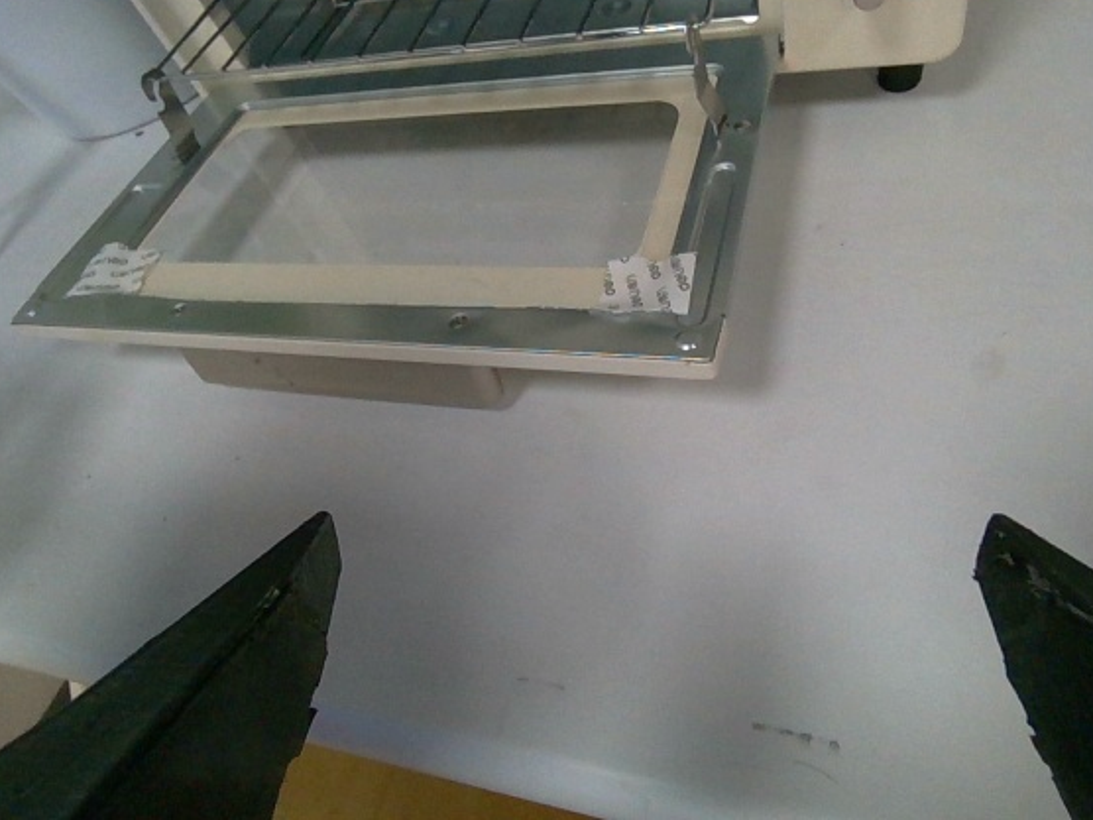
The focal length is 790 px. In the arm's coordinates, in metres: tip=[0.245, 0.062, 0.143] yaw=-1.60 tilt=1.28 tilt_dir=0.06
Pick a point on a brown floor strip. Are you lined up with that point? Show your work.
Brown floor strip: at (341, 791)
Where the gripper would land if lowered vertically: (743, 781)
Offset right in the image ~ -0.107 m
Offset up in the image ~ 0.003 m
Image right, in the arm's axes = (cos(yaw), sin(yaw)) = (cos(-1.60), sin(-1.60)) = (-0.029, -1.000)
Image up, in the arm's axes = (-sin(yaw), cos(yaw)) = (1.000, -0.029)
Move = offset right * image right + offset up * image up = -0.107 * (-0.029, -1.000) + 0.003 * (1.000, -0.029) = (0.006, 0.107) m
Goal = tip + move = (0.245, 0.062) + (0.006, 0.107) = (0.251, 0.169) m
Distance to move = sqrt(0.006**2 + 0.107**2) = 0.107 m
Lined up (within 0.02 m)? 0.107 >= 0.02, so no
